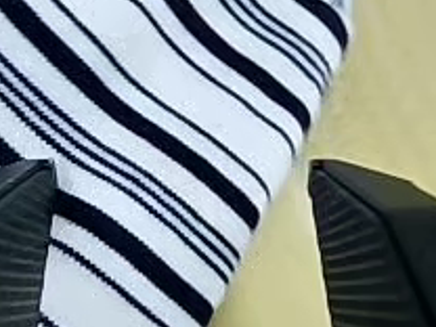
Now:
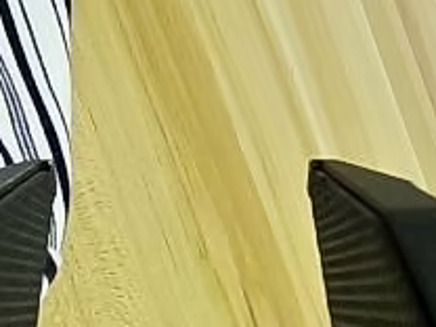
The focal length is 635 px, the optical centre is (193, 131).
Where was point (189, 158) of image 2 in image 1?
out of view
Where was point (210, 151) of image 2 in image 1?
out of view
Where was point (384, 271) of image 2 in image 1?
on the gripper
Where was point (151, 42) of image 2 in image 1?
out of view
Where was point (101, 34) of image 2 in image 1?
out of view
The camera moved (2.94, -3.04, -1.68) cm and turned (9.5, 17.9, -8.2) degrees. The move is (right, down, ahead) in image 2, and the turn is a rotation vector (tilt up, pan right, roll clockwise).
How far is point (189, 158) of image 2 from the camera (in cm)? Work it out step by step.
Match in image 1: out of view, so can't triangulate
Estimated depth: about 22.8 cm
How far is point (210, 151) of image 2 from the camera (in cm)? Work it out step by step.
Match in image 1: out of view, so can't triangulate
Estimated depth: about 24.0 cm
